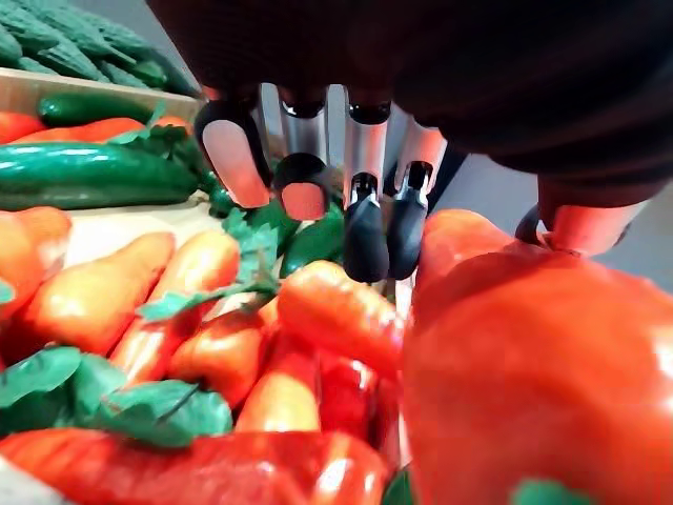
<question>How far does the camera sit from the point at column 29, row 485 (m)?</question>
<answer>0.083 m</answer>
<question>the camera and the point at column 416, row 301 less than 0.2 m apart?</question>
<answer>yes</answer>
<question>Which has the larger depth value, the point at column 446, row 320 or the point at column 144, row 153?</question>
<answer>the point at column 144, row 153</answer>
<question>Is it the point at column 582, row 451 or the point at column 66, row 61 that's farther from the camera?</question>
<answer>the point at column 66, row 61</answer>
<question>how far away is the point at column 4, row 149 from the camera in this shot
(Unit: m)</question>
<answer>0.210 m</answer>
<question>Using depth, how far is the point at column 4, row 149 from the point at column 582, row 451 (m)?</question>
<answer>0.330 m</answer>
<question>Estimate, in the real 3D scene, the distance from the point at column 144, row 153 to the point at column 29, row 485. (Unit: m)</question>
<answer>0.275 m</answer>
